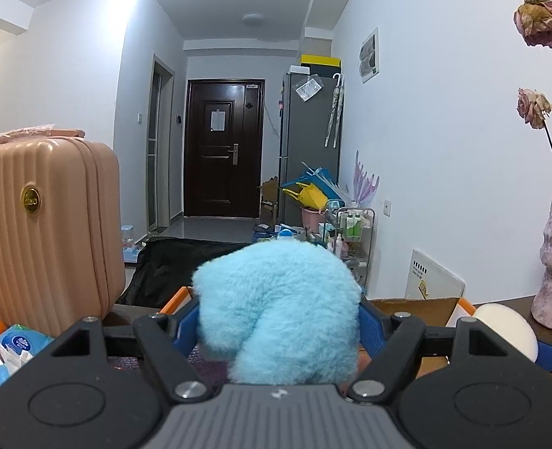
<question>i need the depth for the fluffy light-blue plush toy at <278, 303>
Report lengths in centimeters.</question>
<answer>12.2 centimeters</answer>
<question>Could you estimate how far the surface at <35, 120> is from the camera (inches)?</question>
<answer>80.7 inches</answer>
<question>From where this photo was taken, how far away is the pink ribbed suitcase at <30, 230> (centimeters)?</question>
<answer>23.1 centimeters</answer>
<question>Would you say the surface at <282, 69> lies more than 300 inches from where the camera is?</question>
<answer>no</answer>
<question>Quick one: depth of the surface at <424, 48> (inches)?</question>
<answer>44.3 inches</answer>
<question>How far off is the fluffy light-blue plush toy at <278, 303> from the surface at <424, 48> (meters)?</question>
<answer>1.485 meters</answer>
